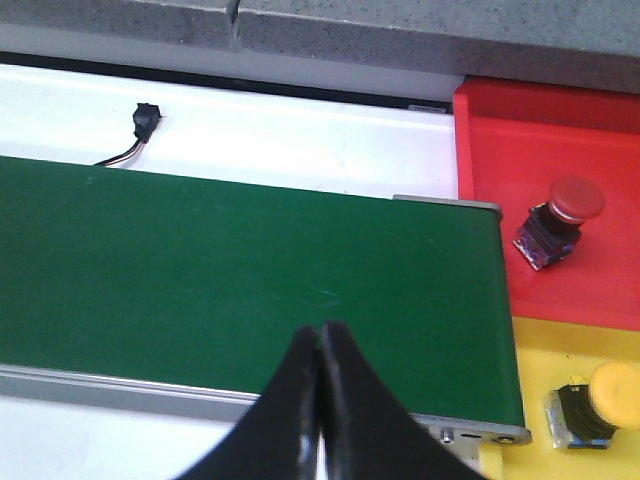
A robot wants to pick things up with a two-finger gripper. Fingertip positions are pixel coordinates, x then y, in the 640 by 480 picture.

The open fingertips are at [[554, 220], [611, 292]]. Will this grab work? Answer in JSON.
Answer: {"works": false, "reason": "finger_hits_object"}

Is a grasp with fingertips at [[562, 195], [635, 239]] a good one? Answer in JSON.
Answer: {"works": false, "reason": "finger_hits_object"}

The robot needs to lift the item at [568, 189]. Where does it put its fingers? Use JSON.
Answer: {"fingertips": [[525, 198], [597, 241]]}

